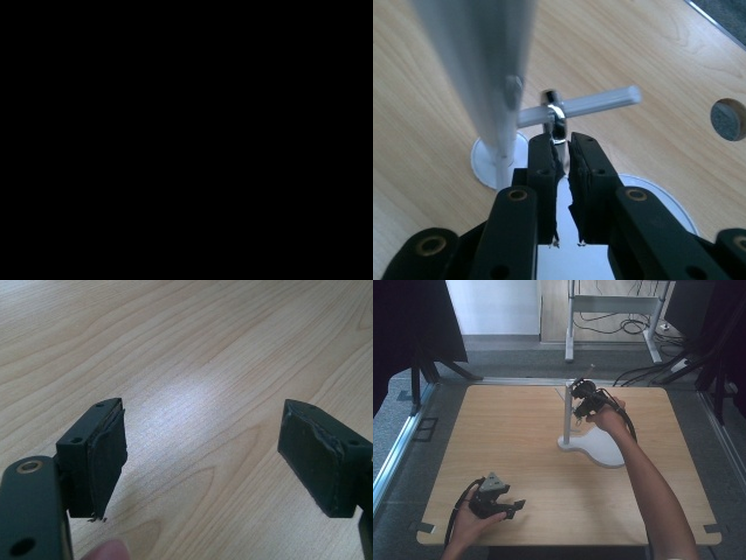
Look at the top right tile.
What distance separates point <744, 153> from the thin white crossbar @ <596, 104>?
10.5 inches.
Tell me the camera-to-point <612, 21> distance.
11.5 inches.
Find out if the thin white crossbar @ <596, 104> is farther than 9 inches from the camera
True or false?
False.
